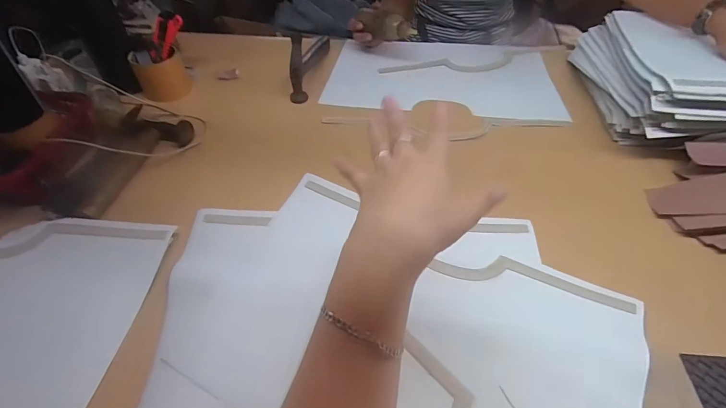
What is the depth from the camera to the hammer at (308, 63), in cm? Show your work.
Edge pixels: (299, 33), (297, 104)
Physical size across the line of sight ≈ 13.2 cm
Size in pixels = √((299 - 297)² + (104 - 33)²) = 71 px
Focal length ≈ 370 px
Distance from the camera = focal length × physical size / size in pixels = 370 × 13.2 / 71 = 68.8 cm
